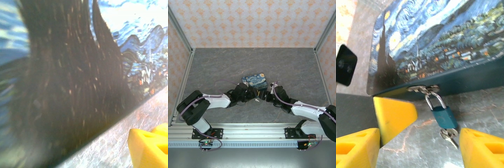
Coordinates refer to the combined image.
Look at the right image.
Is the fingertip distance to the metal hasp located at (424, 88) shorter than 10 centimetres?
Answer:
yes
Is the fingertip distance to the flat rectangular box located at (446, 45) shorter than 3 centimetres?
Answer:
no
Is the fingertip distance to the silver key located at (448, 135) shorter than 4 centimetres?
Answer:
no
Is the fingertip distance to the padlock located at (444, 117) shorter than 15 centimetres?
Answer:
yes
